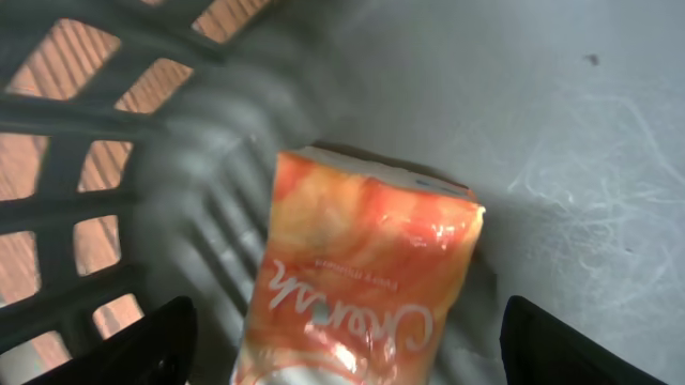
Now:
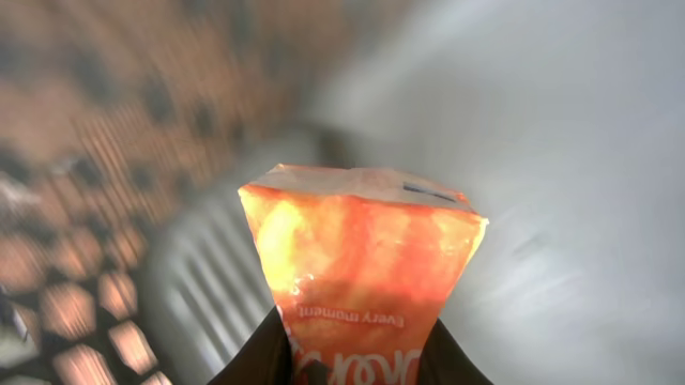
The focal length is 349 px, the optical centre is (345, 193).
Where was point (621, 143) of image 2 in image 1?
out of view
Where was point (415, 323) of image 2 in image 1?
moved
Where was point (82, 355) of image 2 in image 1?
[32, 350]
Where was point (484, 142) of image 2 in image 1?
out of view
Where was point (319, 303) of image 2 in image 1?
moved
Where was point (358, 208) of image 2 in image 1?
moved
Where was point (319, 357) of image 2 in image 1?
moved
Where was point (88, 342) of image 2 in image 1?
[43, 328]
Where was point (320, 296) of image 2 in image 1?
moved
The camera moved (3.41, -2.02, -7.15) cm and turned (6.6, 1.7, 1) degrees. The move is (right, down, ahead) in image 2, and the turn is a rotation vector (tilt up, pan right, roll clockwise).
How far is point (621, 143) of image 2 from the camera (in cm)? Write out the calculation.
Same point in image 1: out of view, so can't triangulate
Depth by eye ≈ 14.9 cm
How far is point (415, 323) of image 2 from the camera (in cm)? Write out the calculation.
Same point in image 1: it moved, so can't triangulate
Depth by eye ≈ 6.3 cm
